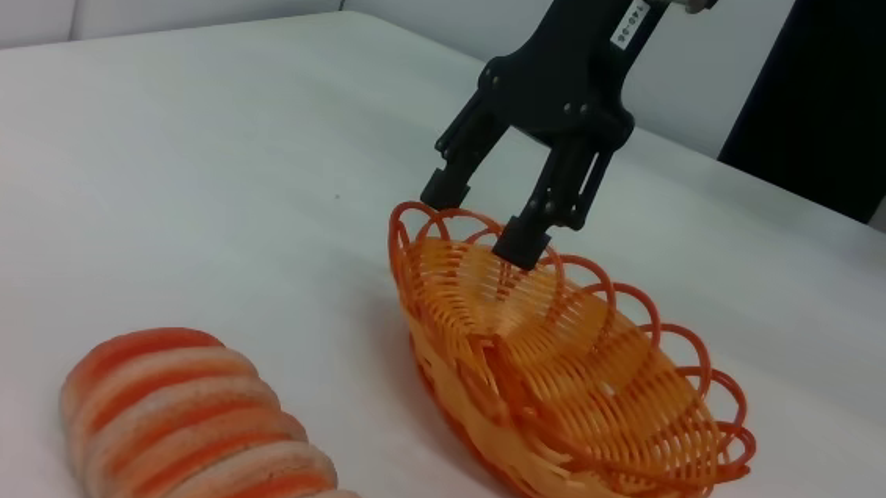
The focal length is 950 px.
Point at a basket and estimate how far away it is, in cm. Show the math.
Pixel: (560, 390)
Opposite edges: (389, 242), (707, 494)
Span in pixels = sqrt((707 - 389)**2 + (494 - 242)**2) = 406 px
Physical span ~ 15.9 cm
Distance from the camera = focal length * physical span / span in pixels = 950 * 15.9 / 406 = 37.2 cm
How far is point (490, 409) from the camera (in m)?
0.320
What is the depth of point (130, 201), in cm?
43.7
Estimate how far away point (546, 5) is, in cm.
86.6
